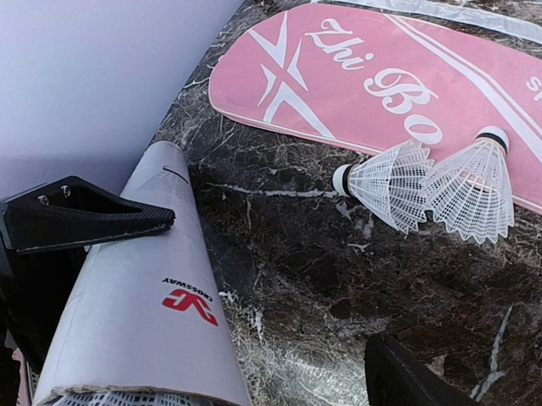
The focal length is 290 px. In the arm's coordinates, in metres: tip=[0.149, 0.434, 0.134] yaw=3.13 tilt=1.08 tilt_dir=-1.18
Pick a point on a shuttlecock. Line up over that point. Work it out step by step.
Shuttlecock: pixel (467, 189)
Where the gripper would land: (264, 351)
Offset right in the image ≈ 0.093 m
Offset up in the image ≈ 0.089 m
Image right, in the arm's axes = (cos(yaw), sin(yaw)) = (cos(3.13), sin(3.13)) = (-1.000, 0.012)
Image up, in the arm's axes = (-sin(yaw), cos(yaw)) = (-0.012, -1.000)
Move = offset right * image right + offset up * image up = 0.093 * (-1.000, 0.012) + 0.089 * (-0.012, -1.000) = (-0.094, -0.088) m
Target = tip + move = (0.149, 0.434) + (-0.094, -0.088) = (0.055, 0.346) m
Length of the move = sqrt((-0.094)^2 + (-0.088)^2) = 0.129 m
Lined up already (within 0.02 m)? 0.129 >= 0.02, so no
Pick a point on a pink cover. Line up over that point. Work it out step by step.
Pink cover: pixel (356, 79)
Where the gripper would land: (264, 351)
Offset right in the image ≈ 0.036 m
Offset up in the image ≈ 0.245 m
Image right, in the arm's axes = (cos(yaw), sin(yaw)) = (cos(3.13), sin(3.13)) = (-1.000, 0.012)
Image up, in the arm's axes = (-sin(yaw), cos(yaw)) = (-0.012, -1.000)
Move = offset right * image right + offset up * image up = 0.036 * (-1.000, 0.012) + 0.245 * (-0.012, -1.000) = (-0.039, -0.245) m
Target = tip + move = (0.149, 0.434) + (-0.039, -0.245) = (0.110, 0.189) m
Length of the move = sqrt((-0.039)^2 + (-0.245)^2) = 0.248 m
Lined up already (within 0.02 m)? 0.248 >= 0.02, so no
